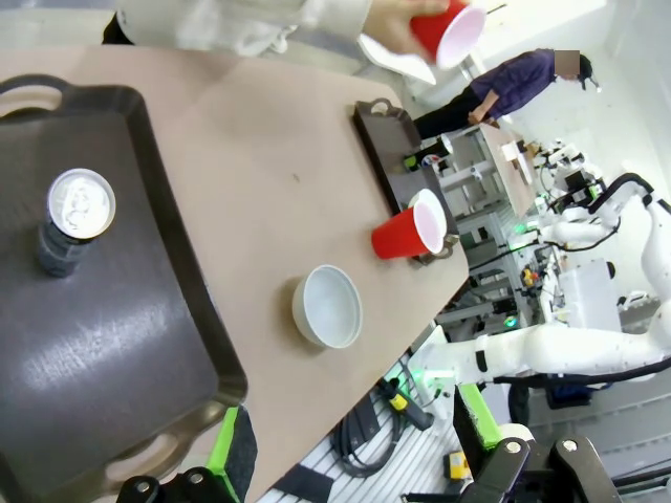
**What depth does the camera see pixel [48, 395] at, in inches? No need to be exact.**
10 inches

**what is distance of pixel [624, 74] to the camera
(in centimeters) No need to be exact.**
266 centimeters

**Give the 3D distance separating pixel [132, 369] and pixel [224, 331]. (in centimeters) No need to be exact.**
11 centimeters

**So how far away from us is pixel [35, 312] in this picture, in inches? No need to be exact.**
10 inches

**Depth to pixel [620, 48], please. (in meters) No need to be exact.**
2.60 meters

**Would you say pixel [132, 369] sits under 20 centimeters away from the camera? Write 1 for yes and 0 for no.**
0

